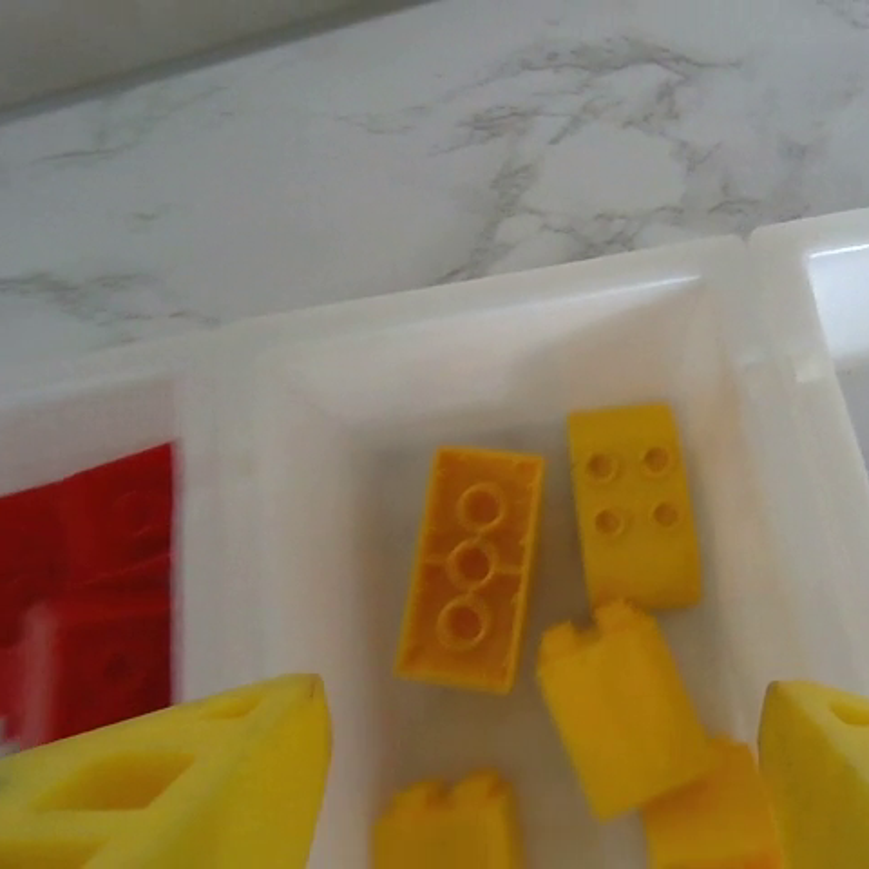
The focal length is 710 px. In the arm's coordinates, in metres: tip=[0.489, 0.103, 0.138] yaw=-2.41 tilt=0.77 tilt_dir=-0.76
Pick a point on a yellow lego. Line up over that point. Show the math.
Yellow lego: pixel (466, 605)
Going straight down, the gripper lands at: (576, 705)
Offset right in the image ≈ -0.030 m
Offset up in the image ≈ 0.025 m
Image right, in the arm's axes = (cos(yaw), sin(yaw)) = (cos(-2.41), sin(-2.41)) = (-0.744, -0.668)
Image up, in the arm's axes = (-sin(yaw), cos(yaw)) = (0.668, -0.744)
Move = offset right × image right + offset up × image up = -0.030 × (-0.744, -0.668) + 0.025 × (0.668, -0.744) = (0.039, 0.001) m
Goal = tip + move = (0.489, 0.103) + (0.039, 0.001) = (0.528, 0.104) m
Distance to move = √(0.039² + 0.001²) = 0.039 m
Lined up before the move (within 0.02 m)? 0.039 ≥ 0.02, so no
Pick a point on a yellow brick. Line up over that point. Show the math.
Yellow brick: pixel (632, 487)
Going straight down, the gripper lands at: (576, 705)
Offset right in the image ≈ 0.016 m
Offset up in the image ≈ 0.057 m
Image right, in the arm's axes = (cos(yaw), sin(yaw)) = (cos(-2.41), sin(-2.41)) = (-0.744, -0.668)
Image up, in the arm's axes = (-sin(yaw), cos(yaw)) = (0.668, -0.744)
Move = offset right × image right + offset up × image up = 0.016 × (-0.744, -0.668) + 0.057 × (0.668, -0.744) = (0.026, -0.053) m
Goal = tip + move = (0.489, 0.103) + (0.026, -0.053) = (0.515, 0.050) m
Distance to move = √(0.026² + (-0.053)²) = 0.059 m
Lined up before the move (within 0.02 m)? 0.059 ≥ 0.02, so no
